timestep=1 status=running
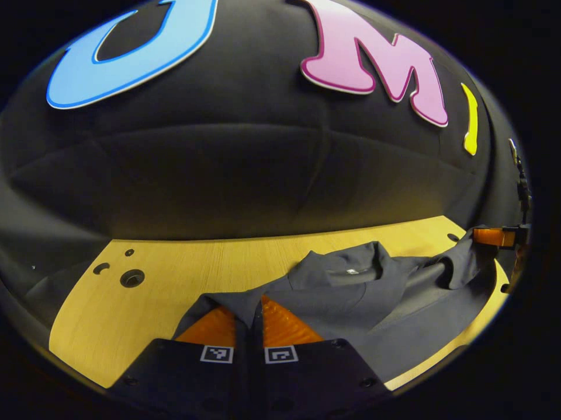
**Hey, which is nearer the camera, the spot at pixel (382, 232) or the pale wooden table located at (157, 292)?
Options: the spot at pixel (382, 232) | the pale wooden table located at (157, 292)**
the pale wooden table located at (157, 292)

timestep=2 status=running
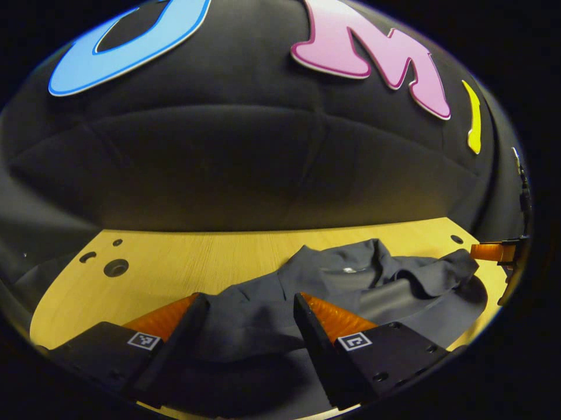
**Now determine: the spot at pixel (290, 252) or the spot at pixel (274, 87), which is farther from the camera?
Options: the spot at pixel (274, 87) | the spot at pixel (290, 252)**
the spot at pixel (290, 252)

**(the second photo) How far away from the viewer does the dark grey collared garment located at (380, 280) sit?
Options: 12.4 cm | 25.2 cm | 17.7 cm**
25.2 cm

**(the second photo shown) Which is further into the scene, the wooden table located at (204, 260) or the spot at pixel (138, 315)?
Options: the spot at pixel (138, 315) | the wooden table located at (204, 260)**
the wooden table located at (204, 260)

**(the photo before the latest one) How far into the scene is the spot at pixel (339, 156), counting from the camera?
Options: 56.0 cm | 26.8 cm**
26.8 cm

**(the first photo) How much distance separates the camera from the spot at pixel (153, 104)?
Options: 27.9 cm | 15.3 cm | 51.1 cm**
15.3 cm

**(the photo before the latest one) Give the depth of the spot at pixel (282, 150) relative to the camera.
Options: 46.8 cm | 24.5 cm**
24.5 cm

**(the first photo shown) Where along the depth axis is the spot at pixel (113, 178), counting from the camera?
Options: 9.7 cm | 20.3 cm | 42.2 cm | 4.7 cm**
20.3 cm

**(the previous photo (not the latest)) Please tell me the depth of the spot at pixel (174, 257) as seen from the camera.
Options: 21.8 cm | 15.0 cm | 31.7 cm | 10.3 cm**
31.7 cm

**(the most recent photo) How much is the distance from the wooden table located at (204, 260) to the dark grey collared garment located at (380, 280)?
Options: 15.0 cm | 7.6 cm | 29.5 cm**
29.5 cm

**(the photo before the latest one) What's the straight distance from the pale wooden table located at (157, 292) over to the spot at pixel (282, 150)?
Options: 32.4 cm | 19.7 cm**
32.4 cm

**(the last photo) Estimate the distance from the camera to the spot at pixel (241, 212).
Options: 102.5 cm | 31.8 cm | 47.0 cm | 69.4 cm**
31.8 cm

